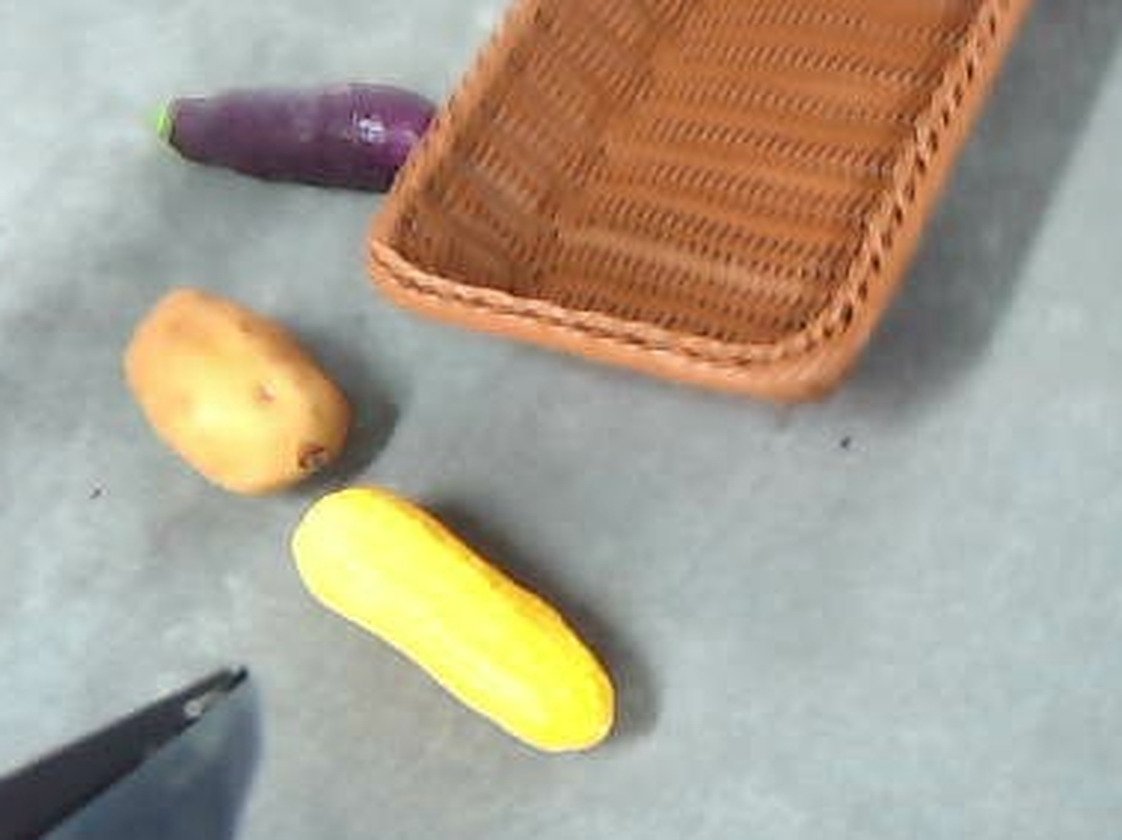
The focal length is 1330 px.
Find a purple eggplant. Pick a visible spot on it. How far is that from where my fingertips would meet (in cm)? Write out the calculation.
Where the fingertips would meet: pixel (749, 704), depth ≈ 13.4 cm
Purple eggplant: pixel (342, 138), depth ≈ 53.5 cm
Forward = object depth − fingertip depth = 53.5 − 13.4 = 40.1 cm
Right of the fingertips ≈ -16.3 cm
Down from the fingertips ≈ -14.9 cm
Total distance = √(forward² + right² + down²) = √(40.1² + (-16.3)² + (-14.9)²) = 45.8 cm
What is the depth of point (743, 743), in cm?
40.4
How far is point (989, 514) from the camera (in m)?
0.420
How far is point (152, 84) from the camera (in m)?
0.645
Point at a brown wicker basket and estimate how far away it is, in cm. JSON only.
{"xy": [684, 170], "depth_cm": 51.8}
